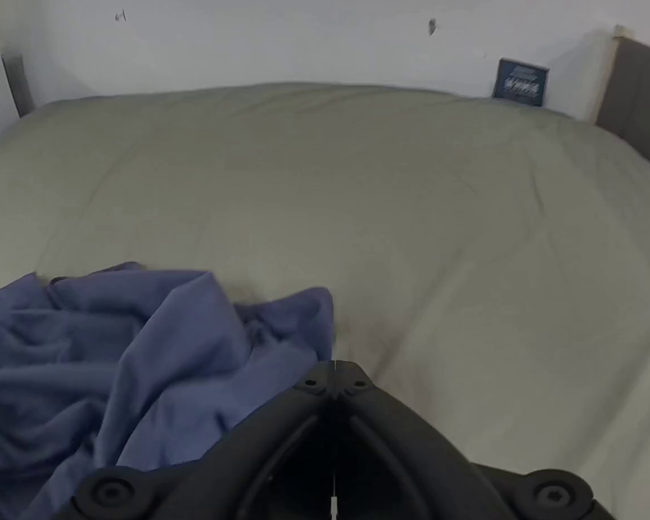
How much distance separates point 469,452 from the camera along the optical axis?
7.52 inches

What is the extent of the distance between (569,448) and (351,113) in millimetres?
637

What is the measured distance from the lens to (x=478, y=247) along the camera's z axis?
326 mm

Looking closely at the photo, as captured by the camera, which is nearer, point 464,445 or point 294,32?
point 464,445

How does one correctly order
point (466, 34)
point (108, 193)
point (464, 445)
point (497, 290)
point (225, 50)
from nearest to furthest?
point (464, 445) < point (497, 290) < point (108, 193) < point (466, 34) < point (225, 50)

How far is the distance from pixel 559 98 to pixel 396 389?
104.6 cm

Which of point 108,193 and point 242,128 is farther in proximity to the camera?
point 242,128

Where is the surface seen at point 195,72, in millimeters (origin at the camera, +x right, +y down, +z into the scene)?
(-408, -565, 817)

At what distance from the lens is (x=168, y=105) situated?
68.7 centimetres

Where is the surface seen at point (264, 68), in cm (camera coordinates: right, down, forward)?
(-18.1, -54.6, 80.2)

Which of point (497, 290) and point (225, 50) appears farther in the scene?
point (225, 50)

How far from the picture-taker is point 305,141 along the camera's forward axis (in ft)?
1.65

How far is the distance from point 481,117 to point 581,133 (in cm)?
29.6

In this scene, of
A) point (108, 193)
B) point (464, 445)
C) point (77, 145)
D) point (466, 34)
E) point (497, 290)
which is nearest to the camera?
point (464, 445)

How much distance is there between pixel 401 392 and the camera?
22.8 centimetres

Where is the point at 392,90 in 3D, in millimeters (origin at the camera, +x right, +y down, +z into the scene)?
(174, -435, 735)

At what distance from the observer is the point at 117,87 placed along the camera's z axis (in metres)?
0.86

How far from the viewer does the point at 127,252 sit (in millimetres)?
323

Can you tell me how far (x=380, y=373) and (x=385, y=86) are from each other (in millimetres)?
765

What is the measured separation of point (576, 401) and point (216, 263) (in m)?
0.36

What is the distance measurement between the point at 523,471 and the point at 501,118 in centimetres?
70.5

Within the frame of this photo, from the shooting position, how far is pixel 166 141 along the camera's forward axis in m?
0.52

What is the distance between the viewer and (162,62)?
31.36 inches
